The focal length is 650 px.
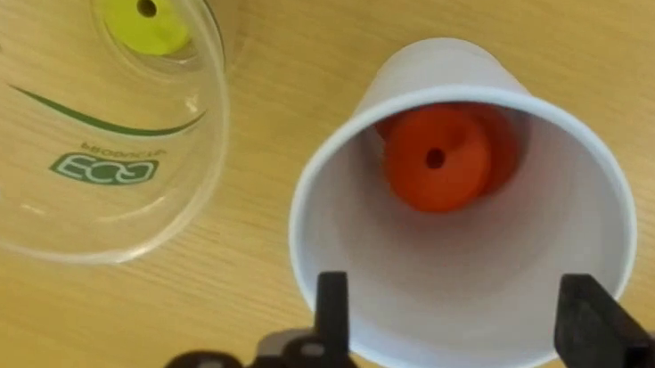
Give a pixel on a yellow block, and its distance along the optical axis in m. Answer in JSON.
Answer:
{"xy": [143, 8], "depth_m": 0.252}

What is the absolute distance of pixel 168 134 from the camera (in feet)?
0.75

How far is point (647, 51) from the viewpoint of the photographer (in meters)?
0.25

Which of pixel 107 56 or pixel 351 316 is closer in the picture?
pixel 351 316

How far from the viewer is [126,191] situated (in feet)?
0.66

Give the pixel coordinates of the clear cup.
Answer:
[41,130]

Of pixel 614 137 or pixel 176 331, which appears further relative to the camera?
pixel 176 331

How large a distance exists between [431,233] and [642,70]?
0.336 feet

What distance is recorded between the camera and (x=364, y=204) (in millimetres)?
242

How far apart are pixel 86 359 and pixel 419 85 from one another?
0.897 ft

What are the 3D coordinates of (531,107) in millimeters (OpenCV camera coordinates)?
(46, -17, 149)

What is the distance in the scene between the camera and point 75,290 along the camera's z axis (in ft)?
1.08

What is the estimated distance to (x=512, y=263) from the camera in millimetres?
216

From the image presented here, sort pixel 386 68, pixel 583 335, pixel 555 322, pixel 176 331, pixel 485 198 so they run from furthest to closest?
pixel 176 331 > pixel 485 198 > pixel 386 68 > pixel 555 322 > pixel 583 335

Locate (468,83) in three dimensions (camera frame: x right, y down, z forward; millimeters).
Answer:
(33, -23, 153)

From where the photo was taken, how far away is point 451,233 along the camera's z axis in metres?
0.25

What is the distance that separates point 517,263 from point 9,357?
285 mm

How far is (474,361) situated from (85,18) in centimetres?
19.8

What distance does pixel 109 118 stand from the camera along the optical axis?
11.17 inches
